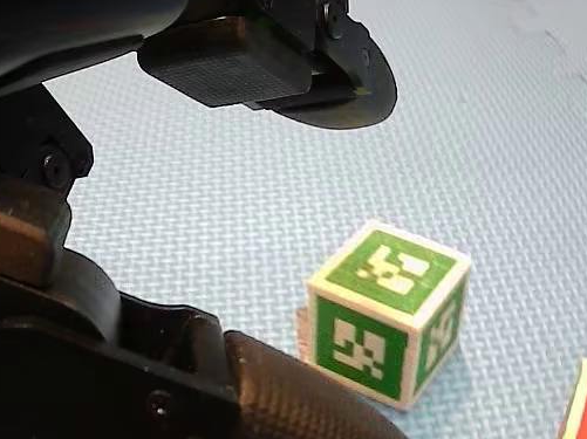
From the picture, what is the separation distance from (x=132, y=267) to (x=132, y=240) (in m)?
0.015

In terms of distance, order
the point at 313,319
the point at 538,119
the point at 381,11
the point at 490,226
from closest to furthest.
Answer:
the point at 313,319 → the point at 490,226 → the point at 538,119 → the point at 381,11

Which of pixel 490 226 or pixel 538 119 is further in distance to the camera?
pixel 538 119

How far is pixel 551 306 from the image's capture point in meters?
0.248

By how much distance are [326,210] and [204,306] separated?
64mm

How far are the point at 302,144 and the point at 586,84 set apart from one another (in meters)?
0.155

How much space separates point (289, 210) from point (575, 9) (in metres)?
0.273

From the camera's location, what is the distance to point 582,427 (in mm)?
162

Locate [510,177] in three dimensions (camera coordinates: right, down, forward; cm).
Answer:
(8.7, -1.8, 30.9)

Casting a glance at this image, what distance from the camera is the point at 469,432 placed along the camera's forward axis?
21.0 centimetres

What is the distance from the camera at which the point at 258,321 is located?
25.3 cm

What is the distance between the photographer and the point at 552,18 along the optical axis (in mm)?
442

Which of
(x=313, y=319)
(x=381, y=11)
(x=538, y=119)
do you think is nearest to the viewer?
(x=313, y=319)

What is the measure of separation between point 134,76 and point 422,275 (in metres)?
0.232

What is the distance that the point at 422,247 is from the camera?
0.221 m

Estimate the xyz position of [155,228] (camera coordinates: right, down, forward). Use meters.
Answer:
(-0.051, 0.003, 0.294)

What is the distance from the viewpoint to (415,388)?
211 millimetres

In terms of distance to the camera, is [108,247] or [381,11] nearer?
[108,247]

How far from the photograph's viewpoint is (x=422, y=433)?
0.211 meters

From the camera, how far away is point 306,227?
0.955 feet

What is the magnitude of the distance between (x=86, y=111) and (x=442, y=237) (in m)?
0.183

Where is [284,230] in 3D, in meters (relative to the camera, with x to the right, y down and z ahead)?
(-0.004, 0.004, 0.290)

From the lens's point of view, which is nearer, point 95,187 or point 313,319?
point 313,319
